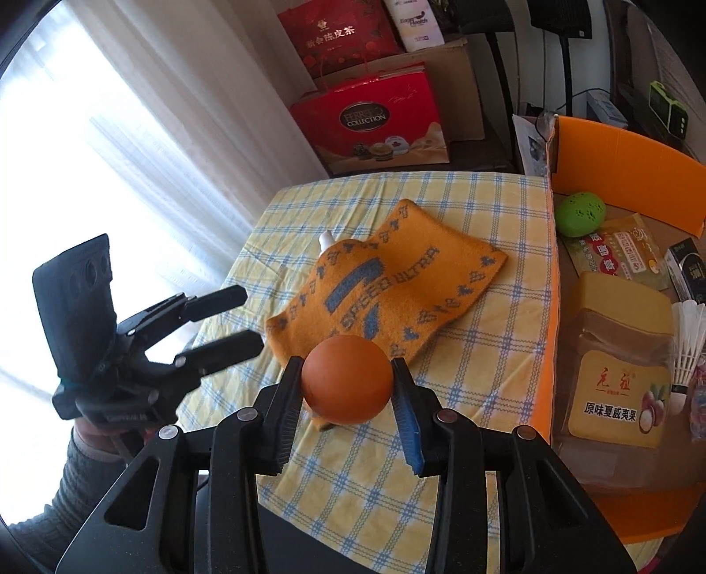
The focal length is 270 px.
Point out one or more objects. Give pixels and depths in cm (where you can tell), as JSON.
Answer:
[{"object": "orange ball", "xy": [348, 378], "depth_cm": 9.4}, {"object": "green ball", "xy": [580, 213]}, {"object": "orange towel", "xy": [388, 291], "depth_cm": 21.0}, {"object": "orange box", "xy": [618, 149]}, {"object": "snack jar", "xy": [618, 375]}]

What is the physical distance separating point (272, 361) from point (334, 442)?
0.105 metres

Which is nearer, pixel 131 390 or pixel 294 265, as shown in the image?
pixel 131 390

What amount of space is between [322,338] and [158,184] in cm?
38.8

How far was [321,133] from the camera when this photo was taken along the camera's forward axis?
1.858 feet

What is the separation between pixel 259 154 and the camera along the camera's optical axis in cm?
43.4

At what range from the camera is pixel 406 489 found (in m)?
0.153

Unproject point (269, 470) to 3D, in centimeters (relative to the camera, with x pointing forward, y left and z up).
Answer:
(6.3, 2.1, -4.9)

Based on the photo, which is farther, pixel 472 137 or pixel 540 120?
pixel 472 137

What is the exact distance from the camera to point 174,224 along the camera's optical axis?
1.419 feet

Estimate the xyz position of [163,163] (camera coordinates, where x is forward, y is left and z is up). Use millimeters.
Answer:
(326, 291, 209)

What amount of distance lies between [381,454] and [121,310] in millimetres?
545

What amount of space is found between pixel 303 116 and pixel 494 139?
0.471 meters

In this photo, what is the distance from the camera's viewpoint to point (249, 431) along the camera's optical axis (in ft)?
0.226

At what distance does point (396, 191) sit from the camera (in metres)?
0.303

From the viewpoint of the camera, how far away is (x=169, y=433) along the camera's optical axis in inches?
2.42

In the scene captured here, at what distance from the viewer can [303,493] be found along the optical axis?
0.177 metres

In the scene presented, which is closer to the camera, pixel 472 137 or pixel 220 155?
pixel 220 155
